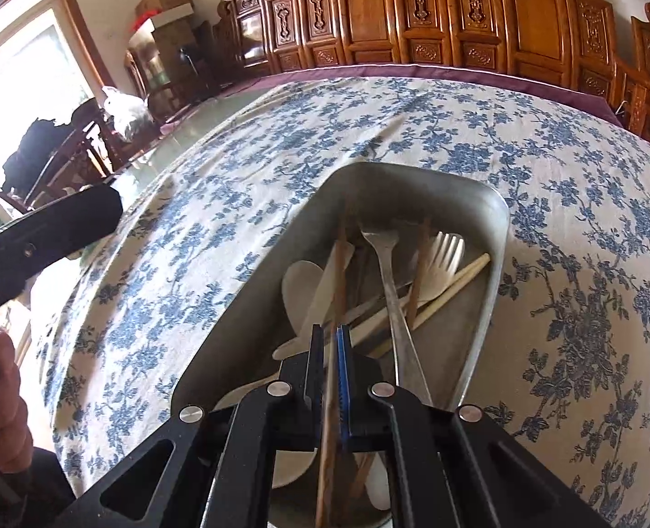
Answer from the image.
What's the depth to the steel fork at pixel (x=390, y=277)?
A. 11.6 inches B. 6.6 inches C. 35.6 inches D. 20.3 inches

B

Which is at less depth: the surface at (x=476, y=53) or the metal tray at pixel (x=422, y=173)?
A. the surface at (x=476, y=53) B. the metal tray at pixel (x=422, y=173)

B

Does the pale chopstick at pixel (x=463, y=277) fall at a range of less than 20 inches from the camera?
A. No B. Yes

B

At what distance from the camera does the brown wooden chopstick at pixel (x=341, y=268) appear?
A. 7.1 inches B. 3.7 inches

A

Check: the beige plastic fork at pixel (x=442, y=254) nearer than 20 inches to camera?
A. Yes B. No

A

